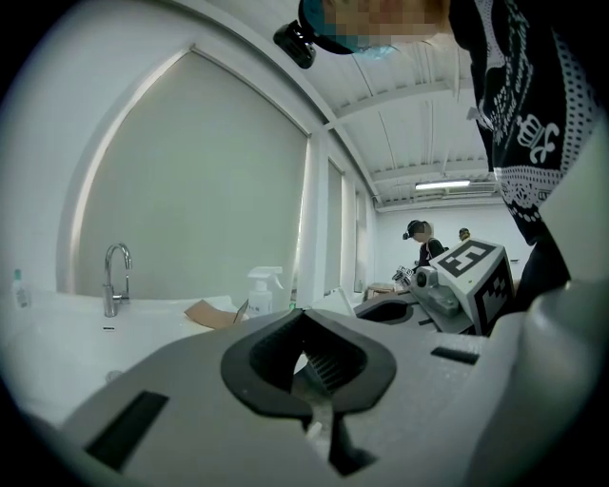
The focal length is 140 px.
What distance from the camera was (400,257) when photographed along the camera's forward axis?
10.847ft

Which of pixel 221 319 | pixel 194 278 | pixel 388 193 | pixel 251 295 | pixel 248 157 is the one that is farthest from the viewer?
pixel 388 193

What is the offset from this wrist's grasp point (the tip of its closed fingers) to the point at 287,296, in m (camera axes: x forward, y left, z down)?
(1.266, 0.146, 0.539)

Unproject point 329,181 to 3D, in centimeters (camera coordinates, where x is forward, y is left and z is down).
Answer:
(230.3, -47.7, -96.1)

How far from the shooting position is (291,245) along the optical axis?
146.1 cm

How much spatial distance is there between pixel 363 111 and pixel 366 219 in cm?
225.2

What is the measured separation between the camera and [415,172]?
253.7cm

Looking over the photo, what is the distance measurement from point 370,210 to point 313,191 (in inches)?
100.39

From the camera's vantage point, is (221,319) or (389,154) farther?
(389,154)

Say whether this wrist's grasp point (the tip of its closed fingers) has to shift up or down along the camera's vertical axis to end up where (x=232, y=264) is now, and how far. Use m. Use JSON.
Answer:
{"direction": "down", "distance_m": 0.135}

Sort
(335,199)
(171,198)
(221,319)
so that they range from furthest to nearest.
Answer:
(335,199) > (171,198) > (221,319)

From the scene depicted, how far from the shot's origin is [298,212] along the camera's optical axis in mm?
1576

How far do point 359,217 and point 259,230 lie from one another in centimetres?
281.1

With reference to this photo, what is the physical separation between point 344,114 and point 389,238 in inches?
125.20

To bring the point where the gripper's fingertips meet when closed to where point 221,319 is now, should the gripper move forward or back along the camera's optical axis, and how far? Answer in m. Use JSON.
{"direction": "forward", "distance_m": 0.362}

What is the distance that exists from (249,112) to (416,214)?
13.912ft

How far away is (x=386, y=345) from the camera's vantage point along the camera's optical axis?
47mm

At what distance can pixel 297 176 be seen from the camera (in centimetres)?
158.9

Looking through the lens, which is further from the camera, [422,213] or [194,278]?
[422,213]

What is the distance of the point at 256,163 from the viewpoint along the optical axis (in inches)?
43.65

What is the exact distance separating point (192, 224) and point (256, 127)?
1.036 m

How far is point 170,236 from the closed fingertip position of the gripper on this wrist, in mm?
864

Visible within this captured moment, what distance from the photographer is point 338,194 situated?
2.568m

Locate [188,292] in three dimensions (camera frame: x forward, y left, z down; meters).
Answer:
(0.663, 0.645, 0.315)

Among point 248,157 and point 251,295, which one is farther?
point 248,157

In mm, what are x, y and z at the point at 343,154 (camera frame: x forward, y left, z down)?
(2435, -807, -1585)

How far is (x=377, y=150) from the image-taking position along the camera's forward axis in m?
2.471
